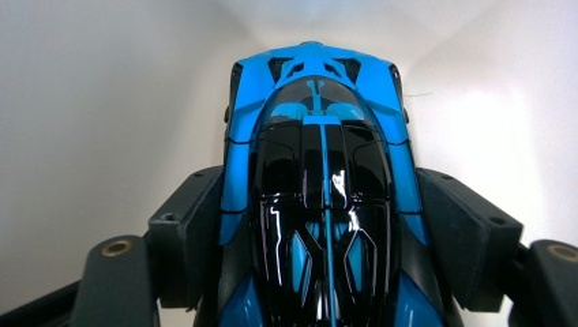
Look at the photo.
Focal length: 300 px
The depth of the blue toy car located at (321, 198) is 79 millimeters.
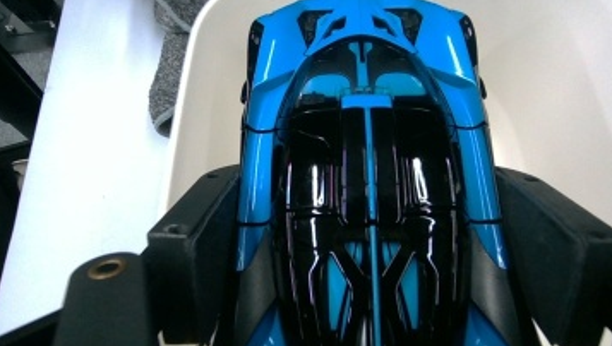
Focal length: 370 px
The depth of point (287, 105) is 88 millimeters.
